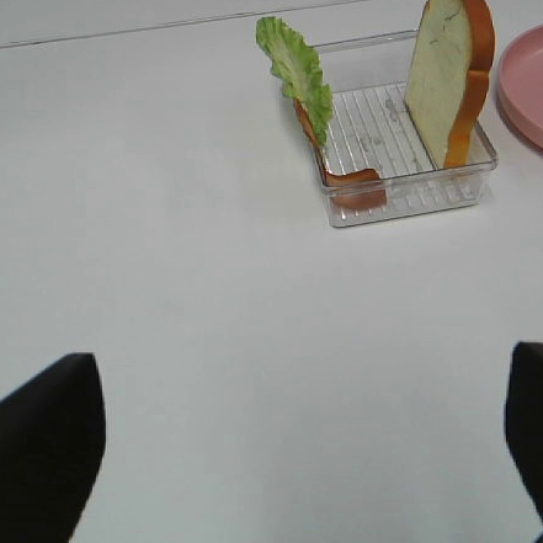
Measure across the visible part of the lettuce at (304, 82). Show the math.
Real size ≈ 10.5 cm
Edge pixels: (268, 17), (327, 122)
Size in the image = sqrt((327 - 268)^2 + (122 - 17)^2) = 120 px
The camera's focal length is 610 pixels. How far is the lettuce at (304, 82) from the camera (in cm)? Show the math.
Distance = focal length * real size / size in the image = 610 * 10.5 / 120 = 53.4 cm
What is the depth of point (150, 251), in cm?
47.0
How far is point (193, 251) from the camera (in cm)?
46.8
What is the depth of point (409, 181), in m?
0.445
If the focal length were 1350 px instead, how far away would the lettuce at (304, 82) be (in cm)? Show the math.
Distance = focal length * real size / size in the image = 1350 * 10.5 / 120 = 118.1 cm
